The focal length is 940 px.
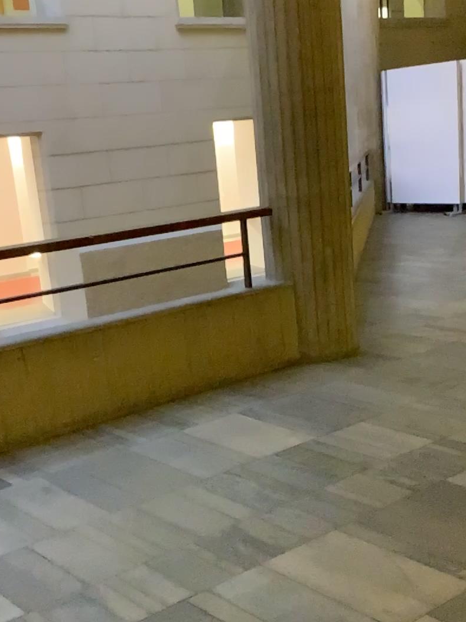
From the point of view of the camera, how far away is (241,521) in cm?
343

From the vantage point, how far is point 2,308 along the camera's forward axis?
4.55 meters

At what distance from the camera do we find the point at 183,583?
2993 millimetres

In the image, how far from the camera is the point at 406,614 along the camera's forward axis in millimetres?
2669

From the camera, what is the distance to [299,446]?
164 inches

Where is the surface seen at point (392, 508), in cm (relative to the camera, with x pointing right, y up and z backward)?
(58, -72, -341)

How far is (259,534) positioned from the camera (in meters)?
3.30

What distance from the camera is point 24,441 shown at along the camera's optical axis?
14.8 feet

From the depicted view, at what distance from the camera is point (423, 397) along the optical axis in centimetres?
469

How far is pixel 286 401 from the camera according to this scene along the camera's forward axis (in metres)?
4.82
